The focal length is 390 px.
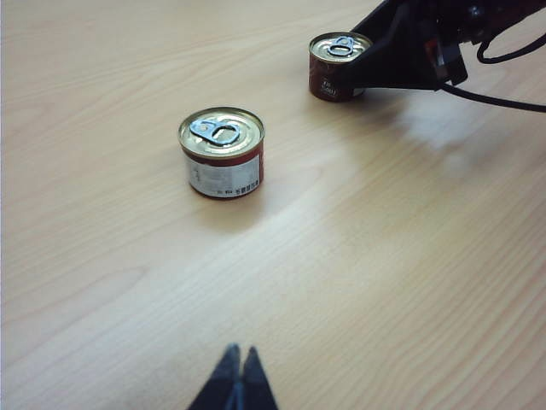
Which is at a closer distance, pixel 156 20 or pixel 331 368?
pixel 331 368

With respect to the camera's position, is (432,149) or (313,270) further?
(432,149)

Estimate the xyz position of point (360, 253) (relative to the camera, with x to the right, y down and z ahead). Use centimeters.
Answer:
(4.8, 2.8, 23.0)

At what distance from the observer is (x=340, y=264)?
224 millimetres

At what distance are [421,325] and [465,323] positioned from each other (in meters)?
0.02

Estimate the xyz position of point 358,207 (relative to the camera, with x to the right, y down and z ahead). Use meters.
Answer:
(0.052, 0.001, 0.256)

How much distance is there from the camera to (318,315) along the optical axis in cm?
20.1

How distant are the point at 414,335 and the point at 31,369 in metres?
0.18

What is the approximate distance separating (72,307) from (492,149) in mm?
305

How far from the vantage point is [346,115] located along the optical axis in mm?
333

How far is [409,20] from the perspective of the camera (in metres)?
0.26

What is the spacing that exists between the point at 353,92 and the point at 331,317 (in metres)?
0.21

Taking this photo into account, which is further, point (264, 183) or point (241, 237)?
point (264, 183)

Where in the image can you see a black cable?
(501,102)

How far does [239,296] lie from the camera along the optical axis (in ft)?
0.68

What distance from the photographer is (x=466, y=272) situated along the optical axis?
0.22m

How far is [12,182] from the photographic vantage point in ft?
0.88

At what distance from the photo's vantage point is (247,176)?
0.25 m
